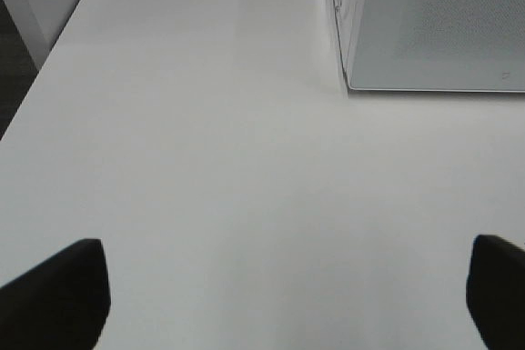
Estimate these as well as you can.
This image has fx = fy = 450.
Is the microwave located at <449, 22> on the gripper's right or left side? I'm going with right.
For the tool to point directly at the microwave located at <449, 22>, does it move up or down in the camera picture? It has to go up to point at the microwave located at <449, 22>.
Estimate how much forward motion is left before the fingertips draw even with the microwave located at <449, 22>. Roughly 37.5 centimeters.
